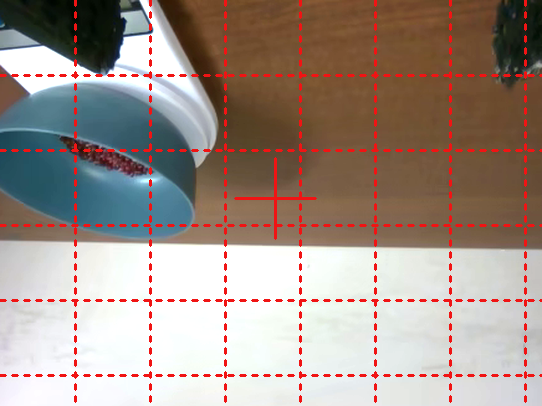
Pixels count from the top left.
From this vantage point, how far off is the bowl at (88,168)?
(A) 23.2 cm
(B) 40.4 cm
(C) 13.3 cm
(B) 40.4 cm
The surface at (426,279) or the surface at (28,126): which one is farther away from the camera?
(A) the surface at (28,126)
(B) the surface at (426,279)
(B) the surface at (426,279)
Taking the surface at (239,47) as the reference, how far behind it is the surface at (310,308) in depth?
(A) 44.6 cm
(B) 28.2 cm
(B) 28.2 cm
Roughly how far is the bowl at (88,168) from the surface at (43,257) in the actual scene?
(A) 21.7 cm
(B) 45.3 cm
(B) 45.3 cm
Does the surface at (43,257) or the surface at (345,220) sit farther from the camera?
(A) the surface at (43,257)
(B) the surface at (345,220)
(A) the surface at (43,257)
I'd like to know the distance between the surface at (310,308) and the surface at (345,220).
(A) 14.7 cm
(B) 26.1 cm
(A) 14.7 cm
